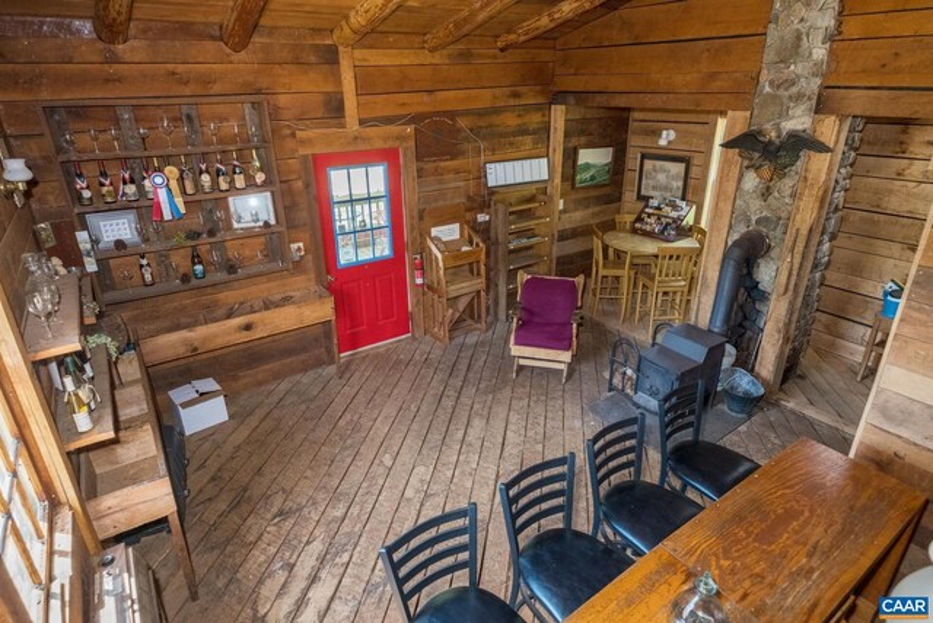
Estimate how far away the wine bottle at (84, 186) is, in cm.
338.9
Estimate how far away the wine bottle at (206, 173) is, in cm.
377.4
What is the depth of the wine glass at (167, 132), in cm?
358.6
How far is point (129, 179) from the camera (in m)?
3.52
